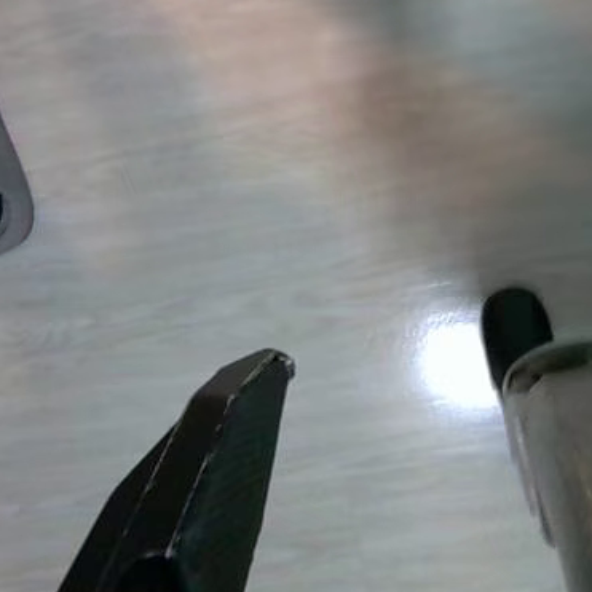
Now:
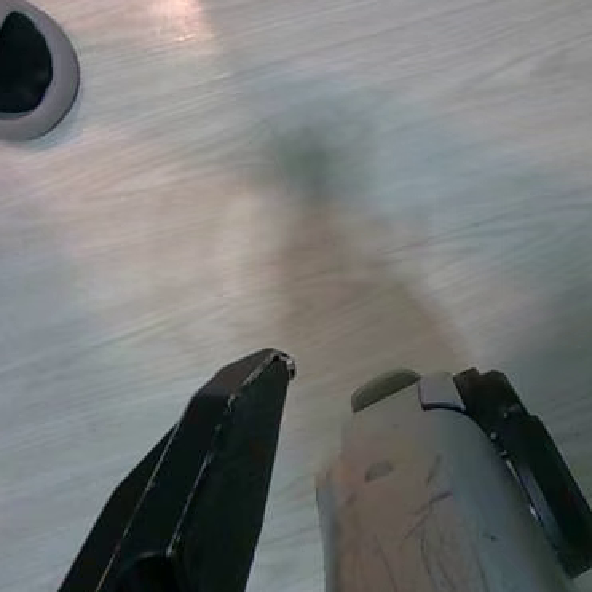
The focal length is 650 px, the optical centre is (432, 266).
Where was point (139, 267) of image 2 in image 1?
[244, 78]
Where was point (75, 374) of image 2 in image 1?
[192, 158]
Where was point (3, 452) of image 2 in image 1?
[138, 210]
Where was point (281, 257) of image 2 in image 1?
[357, 83]
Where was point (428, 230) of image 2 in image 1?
[480, 75]
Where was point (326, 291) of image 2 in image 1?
[390, 116]
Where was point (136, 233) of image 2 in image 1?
[243, 49]
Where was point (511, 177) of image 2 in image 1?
[557, 37]
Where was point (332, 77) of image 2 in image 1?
out of view
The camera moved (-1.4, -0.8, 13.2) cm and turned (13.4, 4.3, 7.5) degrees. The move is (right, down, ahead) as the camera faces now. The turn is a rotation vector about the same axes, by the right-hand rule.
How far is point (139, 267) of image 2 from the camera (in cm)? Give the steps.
Match in image 1: (244, 78)
Lens distortion: small
Corrected for the turn = (244, 78) rotated by (-13.4, -4.3, -7.5) degrees = (184, 261)
Shift in x = 184 - 139 = 45 px
Pixels from centre = 184 - 432 = -248 px
Depth = (focal length * move right - pixels from centre * move ahead) / shift = (650 * (-1.4) - (-248) * 13.2) / 45 = (-910 - (-3273.6)) / 45 = 2363.6 / 45 = 52.5 cm
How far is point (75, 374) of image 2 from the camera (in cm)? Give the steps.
Match in image 1: (192, 158)
Lens distortion: small
Corrected for the turn = (192, 158) rotated by (-13.4, -4.3, -7.5) degrees = (134, 346)
Shift in x = 134 - 75 = 59 px
Pixels from centre = 134 - 432 = -298 px
Depth = (focal length * move right - pixels from centre * move ahead) / shift = (650 * (-1.4) - (-298) * 13.2) / 59 = (-910 - (-3933.6)) / 59 = 3023.6 / 59 = 51.2 cm
